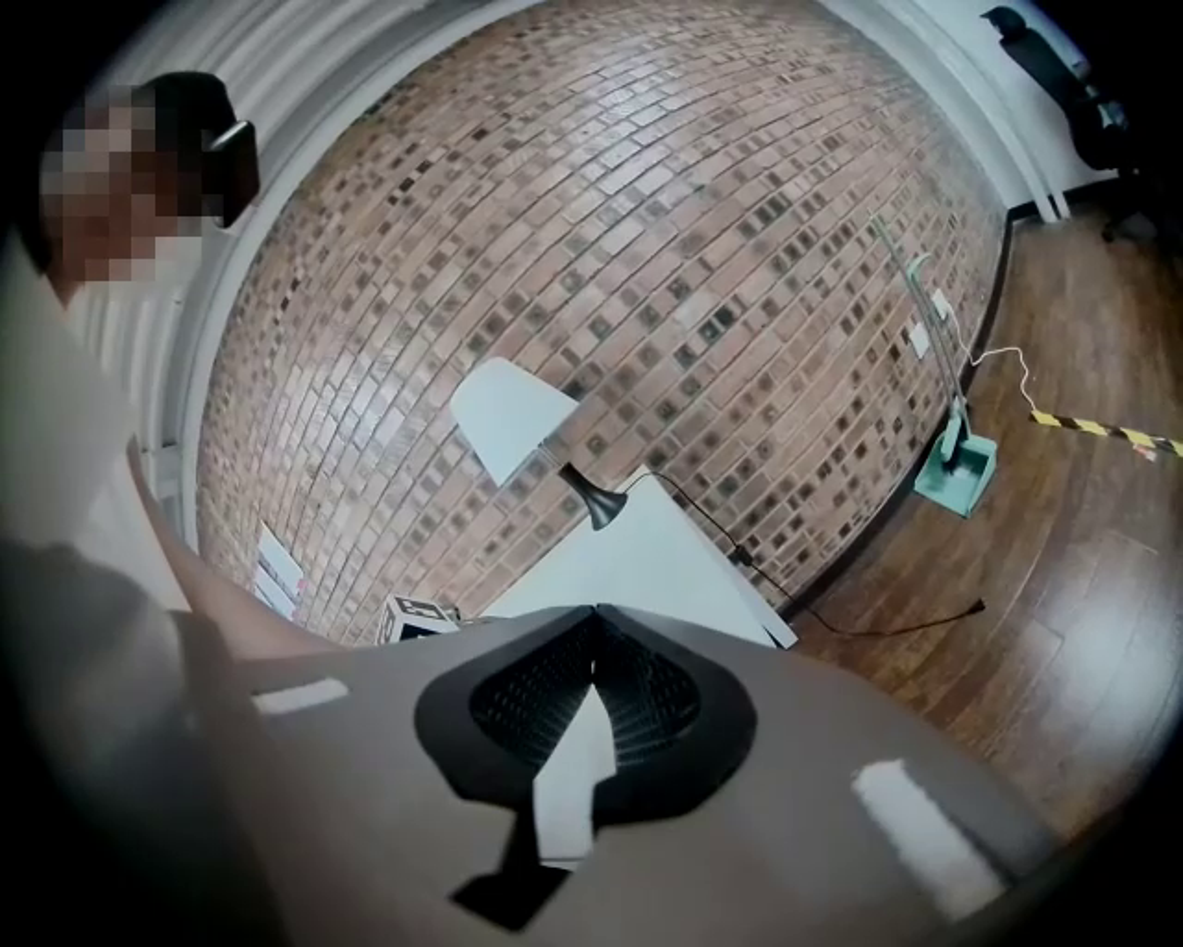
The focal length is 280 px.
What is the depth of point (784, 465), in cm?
63.0
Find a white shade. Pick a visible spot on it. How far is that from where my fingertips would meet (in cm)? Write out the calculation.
Where the fingertips would meet: pixel (575, 599), depth ≈ 10.7 cm
White shade: pixel (503, 409), depth ≈ 42.7 cm
Ahead = object depth - fingertip depth = 42.7 - 10.7 = 32.0 cm
Right of the fingertips ≈ -13.4 cm
Down from the fingertips ≈ -14.6 cm
Distance = √(ahead² + right² + down²) = √(32.0² + (-13.4)² + (-14.6)²) = 37.6 cm
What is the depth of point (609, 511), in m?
0.523
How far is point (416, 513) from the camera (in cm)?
69.5
